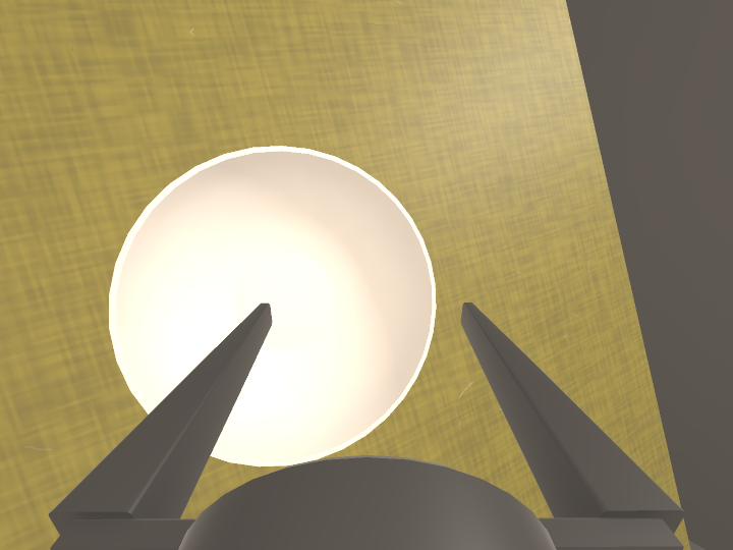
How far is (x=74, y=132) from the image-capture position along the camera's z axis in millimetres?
207

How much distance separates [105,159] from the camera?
21.2 cm

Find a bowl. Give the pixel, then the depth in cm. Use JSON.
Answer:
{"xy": [313, 280], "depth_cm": 25.2}

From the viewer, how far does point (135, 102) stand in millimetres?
219

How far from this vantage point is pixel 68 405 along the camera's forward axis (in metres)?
0.202

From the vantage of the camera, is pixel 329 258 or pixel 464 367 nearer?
pixel 329 258

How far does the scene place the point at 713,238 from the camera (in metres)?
0.403

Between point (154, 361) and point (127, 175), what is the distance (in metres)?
0.126

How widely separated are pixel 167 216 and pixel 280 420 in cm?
14.2

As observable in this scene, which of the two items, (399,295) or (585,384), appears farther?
(585,384)

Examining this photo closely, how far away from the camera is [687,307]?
1.465ft

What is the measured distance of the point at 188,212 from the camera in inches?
7.59

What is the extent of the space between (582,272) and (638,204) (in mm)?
211

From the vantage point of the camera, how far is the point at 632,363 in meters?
0.380

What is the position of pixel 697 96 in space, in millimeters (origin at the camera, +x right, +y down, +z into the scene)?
(387, -208, 381)

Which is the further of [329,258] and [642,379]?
[642,379]

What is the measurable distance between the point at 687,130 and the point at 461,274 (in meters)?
0.362

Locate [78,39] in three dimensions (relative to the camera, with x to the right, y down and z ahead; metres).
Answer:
(-0.185, -0.151, 0.210)
